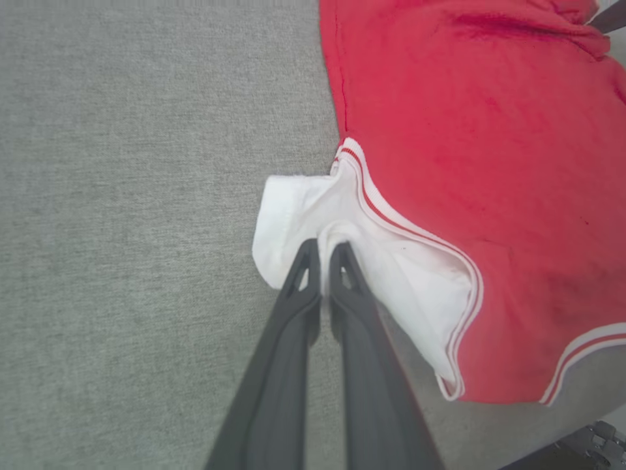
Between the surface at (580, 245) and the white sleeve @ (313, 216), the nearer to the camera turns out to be the white sleeve @ (313, 216).
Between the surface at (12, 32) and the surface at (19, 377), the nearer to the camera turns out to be the surface at (19, 377).
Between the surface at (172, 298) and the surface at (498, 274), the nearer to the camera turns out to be the surface at (172, 298).
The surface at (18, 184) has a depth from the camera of 157 mm.
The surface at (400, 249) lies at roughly 169 mm from the camera.
